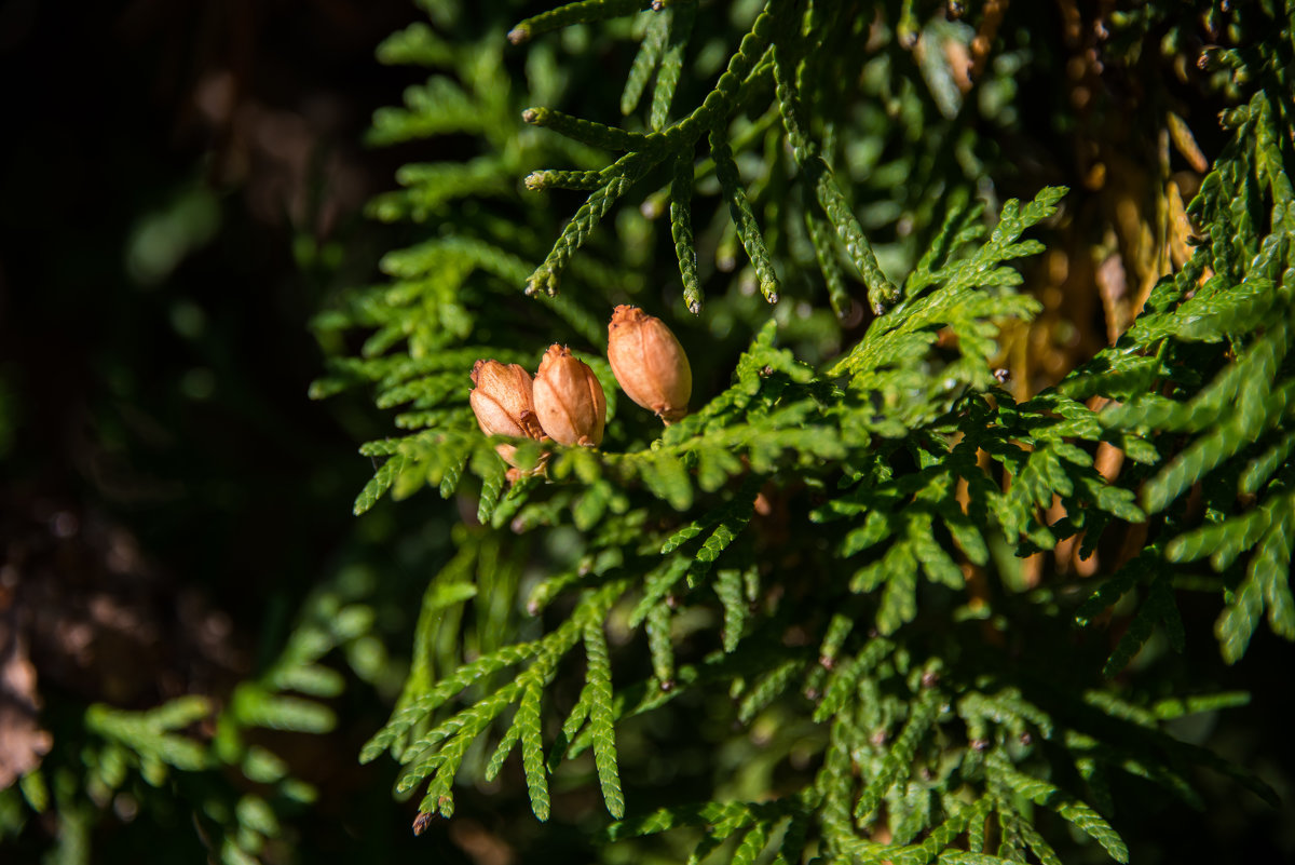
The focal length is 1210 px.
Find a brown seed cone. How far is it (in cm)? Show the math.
Pixel: (649, 363)
Endpoints: (616, 307), (680, 417)
Size in pixels = sqrt((680 - 616)^2 + (417 - 307)^2) = 127 px
True size: about 1.1 cm
Depth = focal length * true size / size in pixels = 1210 * 1.1 / 127 = 10.5 cm
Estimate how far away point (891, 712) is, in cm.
12.1
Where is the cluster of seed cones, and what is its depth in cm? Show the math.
Pixel: (578, 389)
Endpoints: (473, 411), (685, 357)
Size in pixels = sqrt((685 - 473)^2 + (411 - 357)^2) = 219 px
True size: about 1.9 cm
Depth = focal length * true size / size in pixels = 1210 * 1.9 / 219 = 10.5 cm
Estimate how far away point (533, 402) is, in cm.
10.7
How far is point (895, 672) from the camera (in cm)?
12.4
